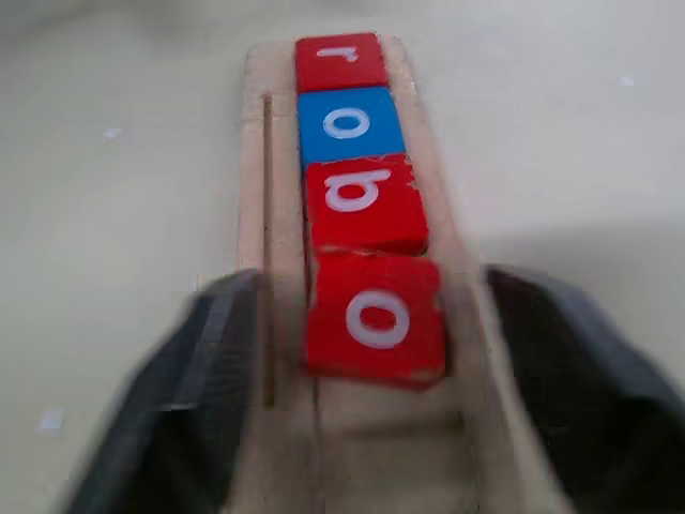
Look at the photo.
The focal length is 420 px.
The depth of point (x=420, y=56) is 162 mm.
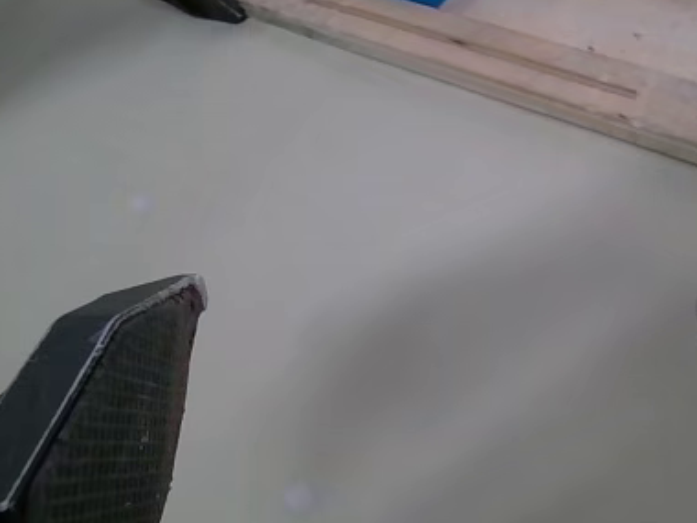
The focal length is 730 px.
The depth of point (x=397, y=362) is 155 mm.
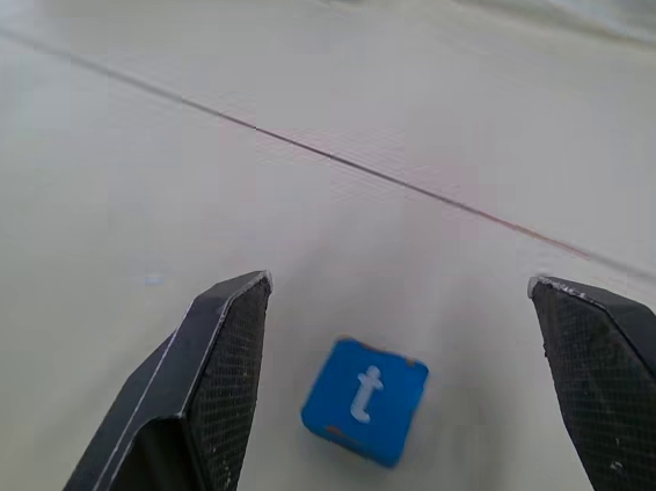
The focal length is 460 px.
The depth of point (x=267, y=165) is 209 mm.
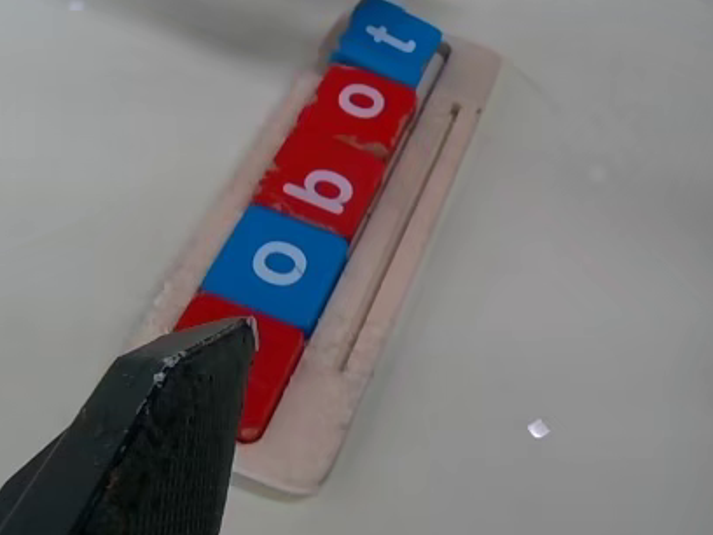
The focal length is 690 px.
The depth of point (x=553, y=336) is 195 mm.
